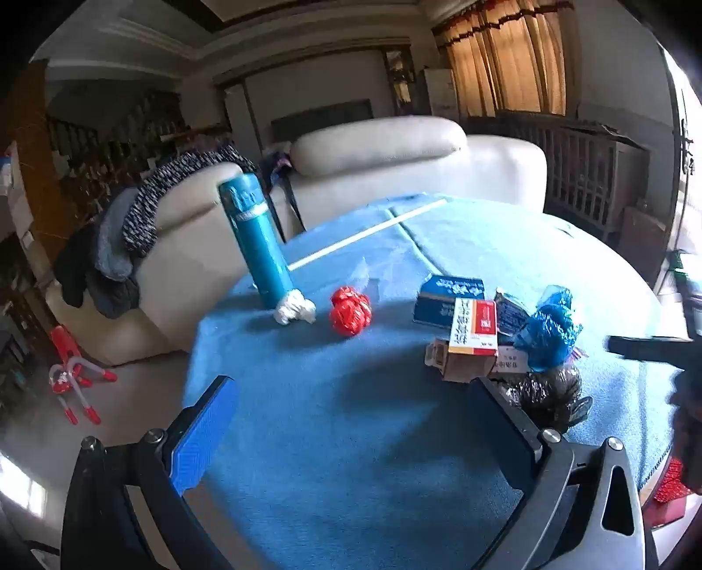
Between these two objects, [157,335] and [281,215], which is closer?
[281,215]

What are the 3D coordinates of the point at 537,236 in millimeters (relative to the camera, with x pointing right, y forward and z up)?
(415, 478, 141)

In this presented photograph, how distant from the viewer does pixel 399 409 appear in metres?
0.26

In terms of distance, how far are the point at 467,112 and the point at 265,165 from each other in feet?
13.39

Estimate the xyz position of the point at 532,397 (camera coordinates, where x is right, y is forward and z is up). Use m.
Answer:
(0.164, 0.190, -0.088)

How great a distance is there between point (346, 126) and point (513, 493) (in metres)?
0.85

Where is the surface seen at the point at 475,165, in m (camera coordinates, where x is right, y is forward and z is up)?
(0.391, 0.697, 0.421)

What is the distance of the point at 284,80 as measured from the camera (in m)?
3.18

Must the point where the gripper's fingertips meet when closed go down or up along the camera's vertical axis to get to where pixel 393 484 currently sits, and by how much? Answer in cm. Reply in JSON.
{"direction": "down", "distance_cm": 13.0}

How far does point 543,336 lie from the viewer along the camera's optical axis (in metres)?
0.22

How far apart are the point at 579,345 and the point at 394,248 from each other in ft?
1.27

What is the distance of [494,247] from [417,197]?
1.153 ft

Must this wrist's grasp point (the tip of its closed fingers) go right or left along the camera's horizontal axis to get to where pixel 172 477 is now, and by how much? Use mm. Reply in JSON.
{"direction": "left", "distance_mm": 51}

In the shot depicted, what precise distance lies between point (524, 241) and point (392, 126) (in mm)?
469

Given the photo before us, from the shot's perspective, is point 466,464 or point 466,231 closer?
point 466,464

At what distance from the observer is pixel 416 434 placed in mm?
234

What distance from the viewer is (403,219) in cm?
64.5

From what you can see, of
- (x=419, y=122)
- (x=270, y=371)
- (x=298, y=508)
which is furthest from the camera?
(x=419, y=122)

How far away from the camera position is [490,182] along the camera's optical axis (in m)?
0.72

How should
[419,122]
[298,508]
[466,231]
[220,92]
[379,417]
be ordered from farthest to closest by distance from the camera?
[220,92]
[419,122]
[466,231]
[379,417]
[298,508]

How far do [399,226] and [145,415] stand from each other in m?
1.42

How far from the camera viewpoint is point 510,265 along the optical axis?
1.371 feet

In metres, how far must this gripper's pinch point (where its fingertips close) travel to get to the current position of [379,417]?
0.16

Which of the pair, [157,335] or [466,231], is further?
[157,335]

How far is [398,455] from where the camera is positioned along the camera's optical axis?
0.22m

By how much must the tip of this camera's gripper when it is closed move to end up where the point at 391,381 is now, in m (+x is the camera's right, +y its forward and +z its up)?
(0.047, 0.162, -0.057)

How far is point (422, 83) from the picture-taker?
317.3cm
